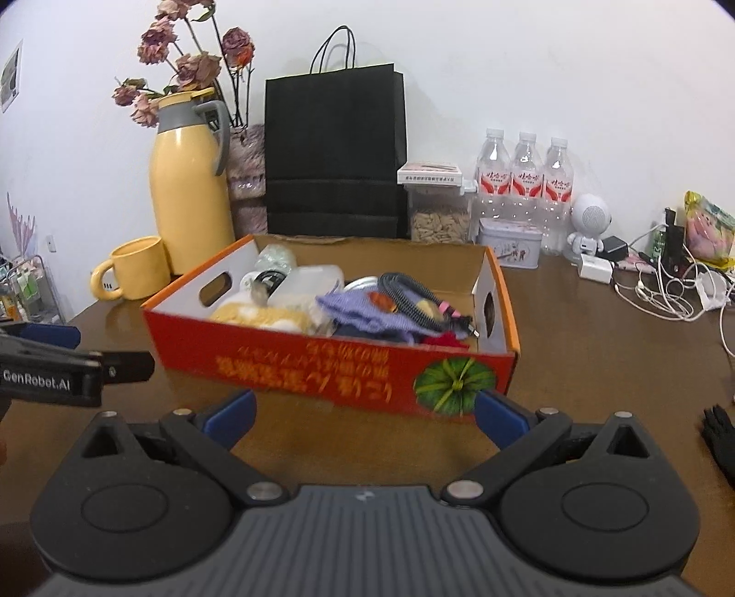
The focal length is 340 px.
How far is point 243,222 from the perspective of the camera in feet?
2.137

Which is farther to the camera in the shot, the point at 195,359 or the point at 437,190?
the point at 437,190

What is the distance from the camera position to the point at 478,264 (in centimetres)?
41.5

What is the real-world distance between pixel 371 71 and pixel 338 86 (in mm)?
65

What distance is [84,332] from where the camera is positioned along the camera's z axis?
1.229 feet

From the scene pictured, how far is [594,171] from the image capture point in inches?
20.76

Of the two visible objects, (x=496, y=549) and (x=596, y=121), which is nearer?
(x=496, y=549)

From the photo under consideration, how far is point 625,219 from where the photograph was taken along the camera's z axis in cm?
54.6

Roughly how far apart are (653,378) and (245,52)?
2.264 ft

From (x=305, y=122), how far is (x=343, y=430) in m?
0.517

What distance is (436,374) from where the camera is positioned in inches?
9.10

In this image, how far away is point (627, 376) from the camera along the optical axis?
0.916 feet

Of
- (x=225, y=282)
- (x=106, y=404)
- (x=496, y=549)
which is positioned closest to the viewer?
(x=496, y=549)

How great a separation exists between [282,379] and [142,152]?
90.8cm

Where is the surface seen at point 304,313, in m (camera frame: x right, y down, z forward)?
(-0.058, 0.006, 0.316)

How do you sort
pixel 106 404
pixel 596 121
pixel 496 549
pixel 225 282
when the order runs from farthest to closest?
pixel 596 121
pixel 225 282
pixel 106 404
pixel 496 549

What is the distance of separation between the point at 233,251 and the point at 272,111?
0.309 m

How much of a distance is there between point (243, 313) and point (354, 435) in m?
0.145

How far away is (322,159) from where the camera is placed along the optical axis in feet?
1.838

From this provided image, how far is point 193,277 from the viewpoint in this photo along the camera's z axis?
353mm

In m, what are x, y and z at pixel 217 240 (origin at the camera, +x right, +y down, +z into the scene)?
(-0.254, -0.114, 0.541)

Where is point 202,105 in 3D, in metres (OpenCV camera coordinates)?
(-0.265, -0.326, 0.437)

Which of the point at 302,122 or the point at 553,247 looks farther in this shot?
the point at 553,247
